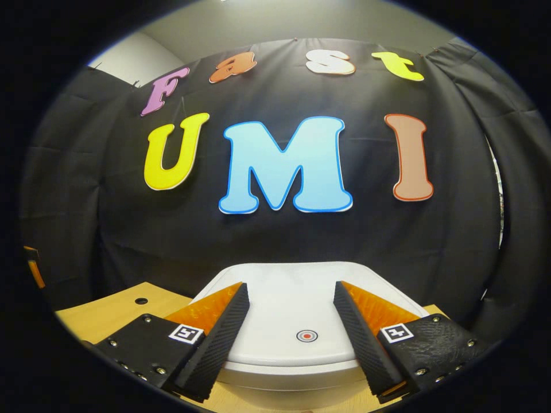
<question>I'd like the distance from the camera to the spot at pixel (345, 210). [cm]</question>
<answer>approx. 43.6cm</answer>
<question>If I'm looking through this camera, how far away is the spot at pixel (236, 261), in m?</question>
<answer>approx. 0.499m</answer>
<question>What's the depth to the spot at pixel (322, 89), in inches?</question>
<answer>approx. 17.9in</answer>
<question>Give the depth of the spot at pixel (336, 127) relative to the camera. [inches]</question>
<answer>approx. 16.9in</answer>
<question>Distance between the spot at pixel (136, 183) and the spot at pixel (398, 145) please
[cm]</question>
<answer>approx. 92.6cm</answer>
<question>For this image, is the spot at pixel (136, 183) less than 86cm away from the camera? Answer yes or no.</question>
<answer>yes</answer>
